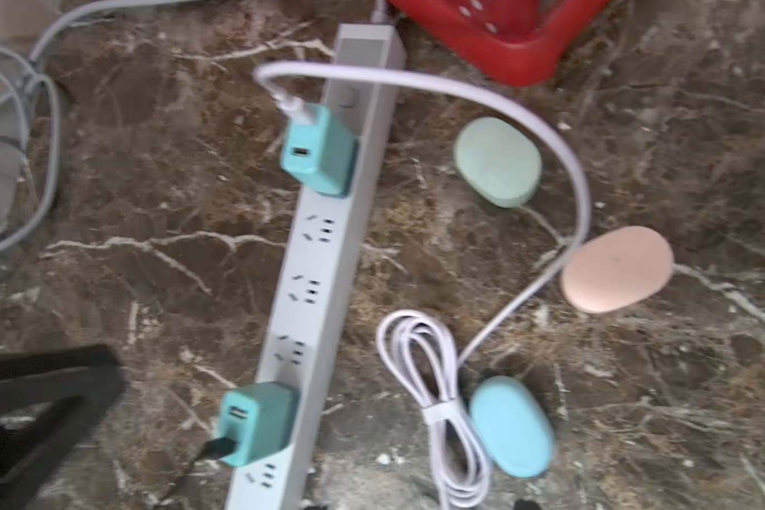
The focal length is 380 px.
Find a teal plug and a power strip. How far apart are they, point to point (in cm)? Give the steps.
Teal plug: pixel (258, 406), depth ≈ 22.3 cm
Power strip: pixel (310, 305), depth ≈ 26.8 cm
Difference across the image ≈ 5.9 cm
Depth difference = 26.8 - 22.3 = 4.5 cm
Total distance = sqrt(difference across the image^2 + depth difference^2) = sqrt(5.9^2 + 4.5^2) = 7.4 cm
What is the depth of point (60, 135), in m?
0.40
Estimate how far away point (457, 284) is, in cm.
27.0
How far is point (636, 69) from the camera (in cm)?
24.6
